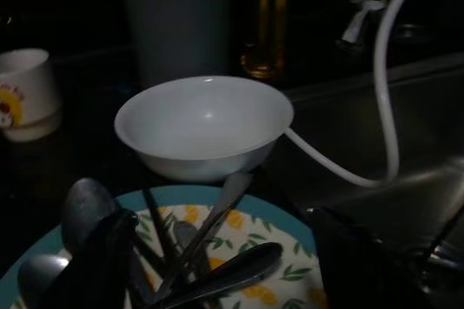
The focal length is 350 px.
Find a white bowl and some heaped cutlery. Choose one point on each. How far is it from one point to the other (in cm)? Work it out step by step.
White bowl: pixel (204, 126), depth: about 37.6 cm
Heaped cutlery: pixel (195, 282), depth: about 20.0 cm
Offset in the image plane: about 11.2 cm
Depth offset = 37.6 - 20.0 = 17.6 cm
Total distance = sqrt(offset in the image plane^2 + depth offset^2) = sqrt(11.2^2 + 17.6^2) = 20.9 cm
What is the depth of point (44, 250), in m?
0.241
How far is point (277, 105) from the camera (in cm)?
33.1
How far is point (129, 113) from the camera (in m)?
0.338
